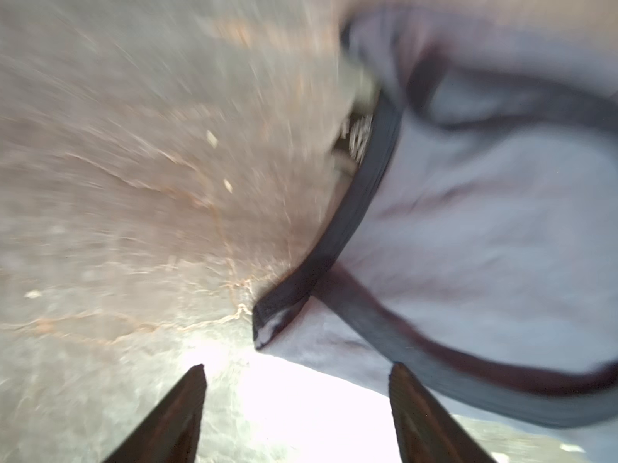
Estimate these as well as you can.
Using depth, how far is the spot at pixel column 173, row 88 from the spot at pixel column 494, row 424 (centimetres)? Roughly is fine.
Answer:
28 centimetres
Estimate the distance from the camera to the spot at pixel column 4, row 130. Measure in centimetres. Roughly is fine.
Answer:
16 centimetres
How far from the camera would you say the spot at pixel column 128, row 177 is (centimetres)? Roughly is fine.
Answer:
16 centimetres
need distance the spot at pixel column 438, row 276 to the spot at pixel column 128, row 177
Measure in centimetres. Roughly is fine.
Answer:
20 centimetres
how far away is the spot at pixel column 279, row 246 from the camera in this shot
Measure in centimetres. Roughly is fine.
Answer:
16 centimetres
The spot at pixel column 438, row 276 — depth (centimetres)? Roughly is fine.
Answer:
17 centimetres
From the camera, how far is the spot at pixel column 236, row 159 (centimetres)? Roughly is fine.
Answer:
16 centimetres
